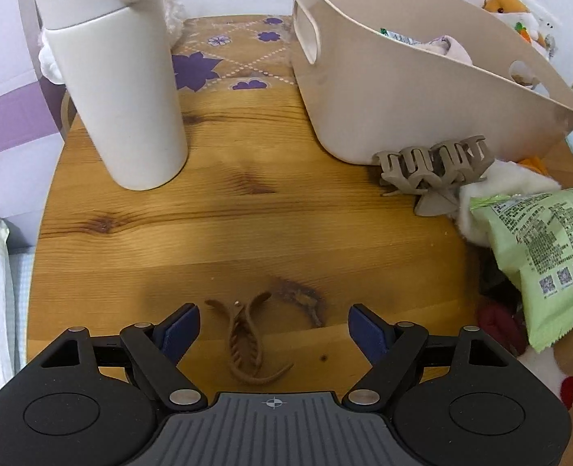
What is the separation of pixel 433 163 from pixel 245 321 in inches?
6.18

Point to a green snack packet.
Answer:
(540, 263)

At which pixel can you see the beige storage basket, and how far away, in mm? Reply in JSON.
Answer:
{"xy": [418, 104], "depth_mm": 148}

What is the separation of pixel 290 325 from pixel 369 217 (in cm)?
9.5

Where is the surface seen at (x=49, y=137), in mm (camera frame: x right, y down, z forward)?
(-329, -137, 311)

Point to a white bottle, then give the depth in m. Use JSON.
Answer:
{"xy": [122, 92], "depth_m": 0.126}

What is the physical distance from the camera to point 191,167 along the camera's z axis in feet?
0.722

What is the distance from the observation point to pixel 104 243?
0.611 feet

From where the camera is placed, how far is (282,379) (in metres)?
0.159

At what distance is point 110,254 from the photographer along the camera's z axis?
18.3cm

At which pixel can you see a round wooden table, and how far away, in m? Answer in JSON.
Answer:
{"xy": [276, 214], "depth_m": 0.209}

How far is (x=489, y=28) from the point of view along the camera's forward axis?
0.251 metres

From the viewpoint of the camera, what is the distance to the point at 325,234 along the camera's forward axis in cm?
20.4

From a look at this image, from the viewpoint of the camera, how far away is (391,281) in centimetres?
19.2

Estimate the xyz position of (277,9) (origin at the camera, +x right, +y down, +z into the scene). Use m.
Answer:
(-0.010, -0.312, 0.338)

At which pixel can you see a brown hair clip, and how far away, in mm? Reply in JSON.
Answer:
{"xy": [245, 344], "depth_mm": 166}

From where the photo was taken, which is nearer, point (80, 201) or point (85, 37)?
point (85, 37)

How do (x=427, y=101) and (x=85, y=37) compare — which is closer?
(x=85, y=37)

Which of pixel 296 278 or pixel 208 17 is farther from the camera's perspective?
pixel 208 17

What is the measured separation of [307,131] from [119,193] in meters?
0.160

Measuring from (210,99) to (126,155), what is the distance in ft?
0.398

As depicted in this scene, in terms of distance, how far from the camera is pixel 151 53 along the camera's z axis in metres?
0.120
